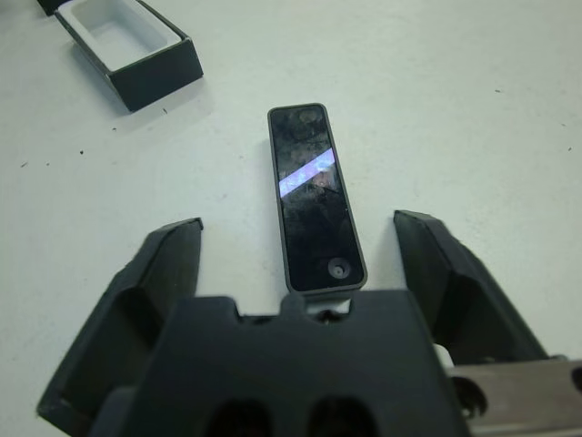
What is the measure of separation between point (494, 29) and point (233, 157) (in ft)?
0.66

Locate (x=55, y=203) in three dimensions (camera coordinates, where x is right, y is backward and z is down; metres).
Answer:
(-0.118, -0.128, -0.015)

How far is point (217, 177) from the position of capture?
5.22 inches

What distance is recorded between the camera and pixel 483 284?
0.07 m

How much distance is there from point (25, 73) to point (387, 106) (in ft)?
0.80

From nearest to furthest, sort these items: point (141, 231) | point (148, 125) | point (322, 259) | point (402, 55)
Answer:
point (322, 259)
point (141, 231)
point (148, 125)
point (402, 55)

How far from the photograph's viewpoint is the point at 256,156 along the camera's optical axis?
0.452 ft

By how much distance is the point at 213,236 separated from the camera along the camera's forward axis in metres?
0.12

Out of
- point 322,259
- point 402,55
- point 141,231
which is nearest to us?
point 322,259

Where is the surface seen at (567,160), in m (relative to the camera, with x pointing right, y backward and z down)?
(0.134, -0.132, -0.037)

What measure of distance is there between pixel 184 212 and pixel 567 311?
16.3 centimetres

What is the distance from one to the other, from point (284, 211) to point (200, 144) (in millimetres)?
69

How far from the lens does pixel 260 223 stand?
12.1cm

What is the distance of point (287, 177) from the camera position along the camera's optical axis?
0.11 m

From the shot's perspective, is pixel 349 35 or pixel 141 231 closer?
pixel 141 231

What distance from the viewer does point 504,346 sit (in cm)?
6.3

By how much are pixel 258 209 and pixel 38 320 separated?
0.320 feet

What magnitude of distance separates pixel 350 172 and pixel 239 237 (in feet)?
0.20

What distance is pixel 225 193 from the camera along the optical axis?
0.13 metres

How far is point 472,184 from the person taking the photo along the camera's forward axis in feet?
0.42

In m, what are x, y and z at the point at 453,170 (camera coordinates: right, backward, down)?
(0.074, -0.130, -0.030)

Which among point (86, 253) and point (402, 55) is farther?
point (402, 55)

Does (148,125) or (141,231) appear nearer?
(141,231)
